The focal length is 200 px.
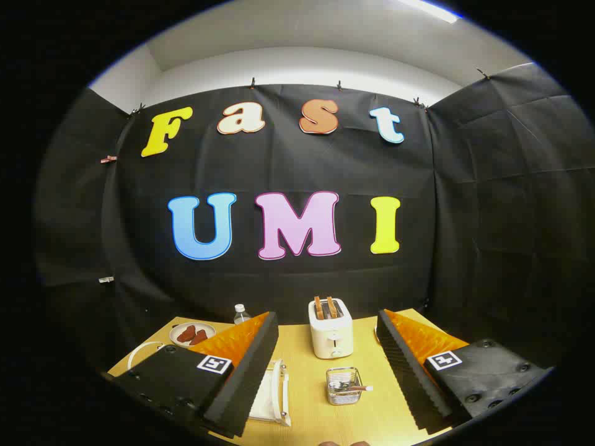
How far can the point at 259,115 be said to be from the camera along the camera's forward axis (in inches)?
34.06

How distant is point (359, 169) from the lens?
89.6 cm

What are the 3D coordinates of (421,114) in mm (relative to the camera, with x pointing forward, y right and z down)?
(957, 764, -835)

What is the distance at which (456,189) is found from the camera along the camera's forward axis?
81.8 centimetres

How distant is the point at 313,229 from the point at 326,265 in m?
0.19

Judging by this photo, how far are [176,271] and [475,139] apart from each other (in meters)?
1.67

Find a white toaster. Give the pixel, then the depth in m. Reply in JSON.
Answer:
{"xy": [331, 334], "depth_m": 0.468}

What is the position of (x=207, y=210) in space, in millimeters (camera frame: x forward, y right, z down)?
(810, -385, -61)

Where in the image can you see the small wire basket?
(343, 386)

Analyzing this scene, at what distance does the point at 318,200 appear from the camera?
0.86 metres

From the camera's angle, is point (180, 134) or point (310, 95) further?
point (310, 95)

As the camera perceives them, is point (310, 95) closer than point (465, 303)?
No

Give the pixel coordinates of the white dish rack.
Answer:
(274, 396)

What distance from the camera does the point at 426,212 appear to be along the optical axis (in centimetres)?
92.4

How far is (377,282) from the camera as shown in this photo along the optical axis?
878mm

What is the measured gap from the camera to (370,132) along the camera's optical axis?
91.5 cm

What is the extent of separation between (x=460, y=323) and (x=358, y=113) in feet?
4.72

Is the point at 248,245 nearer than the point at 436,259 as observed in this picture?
Yes

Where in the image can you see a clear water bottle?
(241, 313)

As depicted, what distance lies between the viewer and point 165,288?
780 mm

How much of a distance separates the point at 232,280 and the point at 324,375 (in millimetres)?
563
